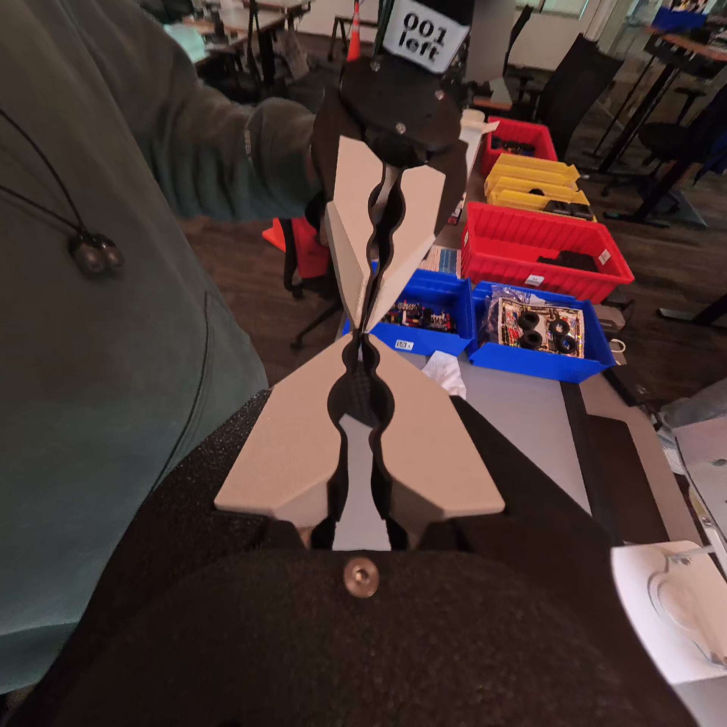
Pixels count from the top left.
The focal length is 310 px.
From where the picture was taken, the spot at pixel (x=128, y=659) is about four centimetres away.
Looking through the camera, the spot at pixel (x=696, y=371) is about one hundred seventy-nine centimetres away.
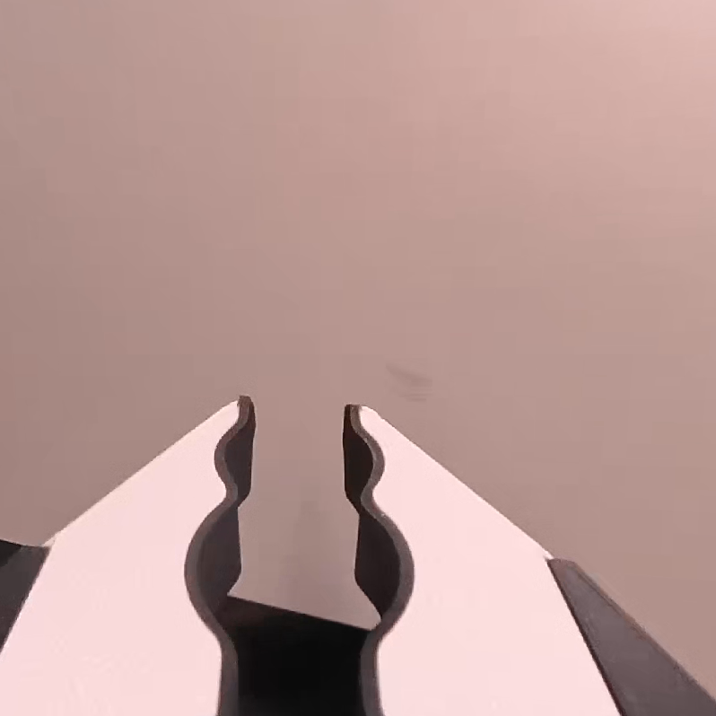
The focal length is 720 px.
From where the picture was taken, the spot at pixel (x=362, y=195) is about twenty centimetres away.
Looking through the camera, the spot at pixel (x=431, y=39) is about twenty centimetres away.
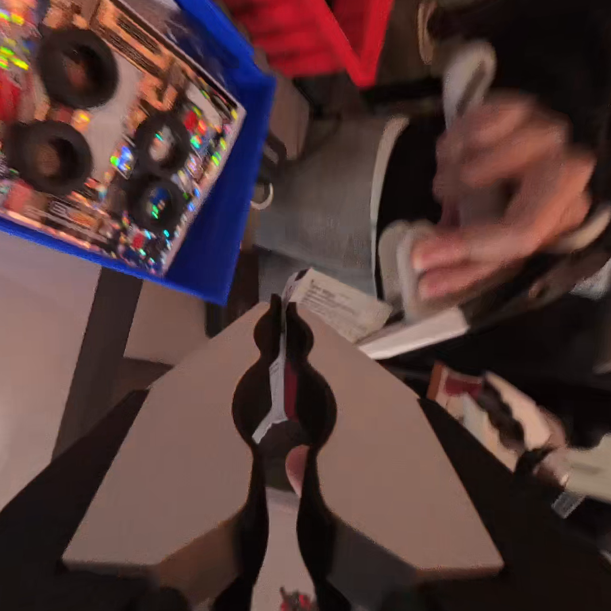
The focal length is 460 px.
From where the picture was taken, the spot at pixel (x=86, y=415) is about forty-two centimetres away.
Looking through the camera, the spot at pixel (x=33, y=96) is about twenty-nine centimetres away.
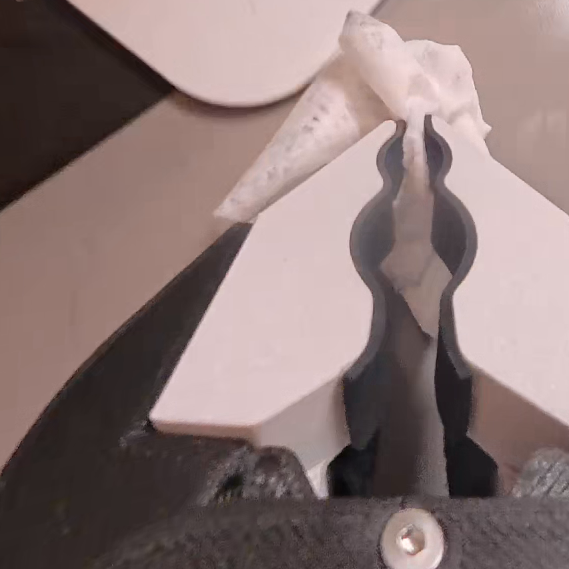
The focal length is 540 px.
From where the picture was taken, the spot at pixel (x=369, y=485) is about fifteen centimetres away.
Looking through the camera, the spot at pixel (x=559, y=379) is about seven centimetres away.
